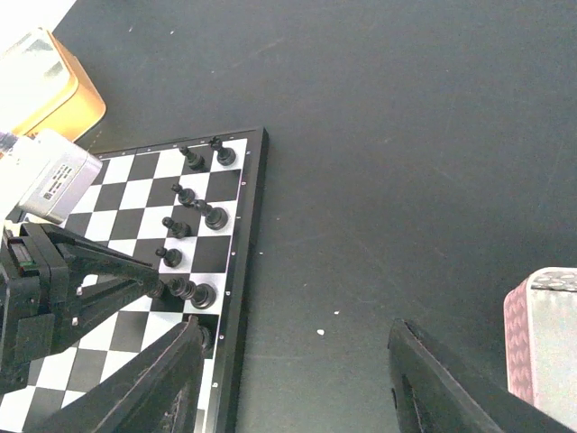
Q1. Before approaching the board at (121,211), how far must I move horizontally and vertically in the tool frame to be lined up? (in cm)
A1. Left by 16.4 cm and down by 7.0 cm.

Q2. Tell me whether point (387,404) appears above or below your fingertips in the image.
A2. Below.

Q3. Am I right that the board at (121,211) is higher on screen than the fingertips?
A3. Yes.

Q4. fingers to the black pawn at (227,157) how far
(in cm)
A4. Approx. 24.1 cm.

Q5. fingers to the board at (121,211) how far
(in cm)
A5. Approx. 29.1 cm.

